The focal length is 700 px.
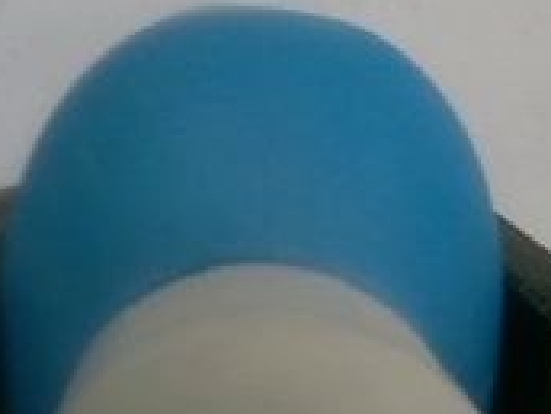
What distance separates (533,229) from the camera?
362 mm

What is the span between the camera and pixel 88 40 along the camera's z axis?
0.297 metres

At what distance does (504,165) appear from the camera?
35.1 centimetres

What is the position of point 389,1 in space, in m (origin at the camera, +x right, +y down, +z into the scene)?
(0.048, -0.090, 0.321)

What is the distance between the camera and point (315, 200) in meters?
0.075

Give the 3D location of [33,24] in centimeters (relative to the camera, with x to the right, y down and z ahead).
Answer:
(-10.5, -8.0, 29.1)

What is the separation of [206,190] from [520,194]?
30.7cm

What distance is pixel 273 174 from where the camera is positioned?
75 millimetres

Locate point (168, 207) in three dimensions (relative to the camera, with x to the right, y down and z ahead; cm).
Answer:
(-1.2, 0.0, 7.3)

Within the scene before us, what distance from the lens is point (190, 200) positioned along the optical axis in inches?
2.89

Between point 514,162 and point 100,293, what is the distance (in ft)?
1.009

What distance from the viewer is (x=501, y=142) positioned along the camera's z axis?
348 mm

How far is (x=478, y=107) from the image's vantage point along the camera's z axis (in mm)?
341

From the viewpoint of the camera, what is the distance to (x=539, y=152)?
0.352m
